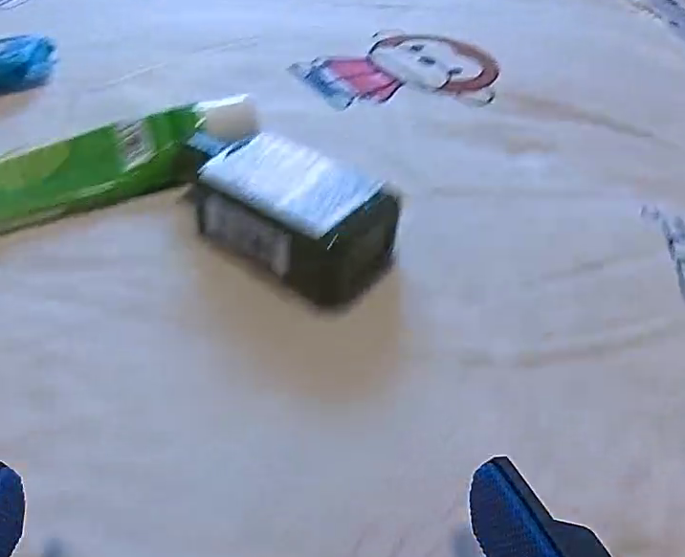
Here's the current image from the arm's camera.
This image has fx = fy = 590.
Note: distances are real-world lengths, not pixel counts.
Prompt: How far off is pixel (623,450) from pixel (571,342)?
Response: roughly 4.1 centimetres

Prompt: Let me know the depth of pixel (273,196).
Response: I'd estimate 18.2 centimetres.

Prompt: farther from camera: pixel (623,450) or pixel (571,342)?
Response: Looks like pixel (571,342).

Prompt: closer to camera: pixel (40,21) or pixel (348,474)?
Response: Closer: pixel (348,474)

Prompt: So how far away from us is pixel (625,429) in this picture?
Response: 16.0 centimetres from the camera.

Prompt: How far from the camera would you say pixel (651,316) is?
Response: Roughly 19.4 centimetres from the viewpoint.

